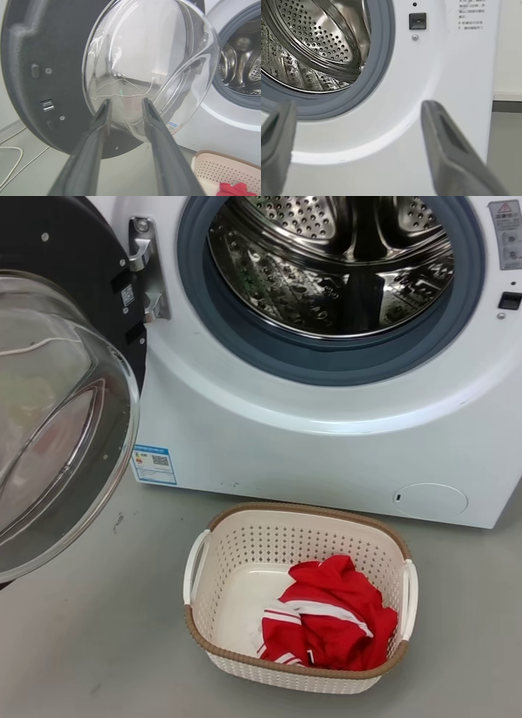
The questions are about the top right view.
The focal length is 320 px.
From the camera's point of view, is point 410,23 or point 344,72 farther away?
point 344,72
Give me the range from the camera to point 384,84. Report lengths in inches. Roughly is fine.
19
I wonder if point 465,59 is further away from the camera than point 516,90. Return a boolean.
False
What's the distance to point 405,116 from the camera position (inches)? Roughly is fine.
20
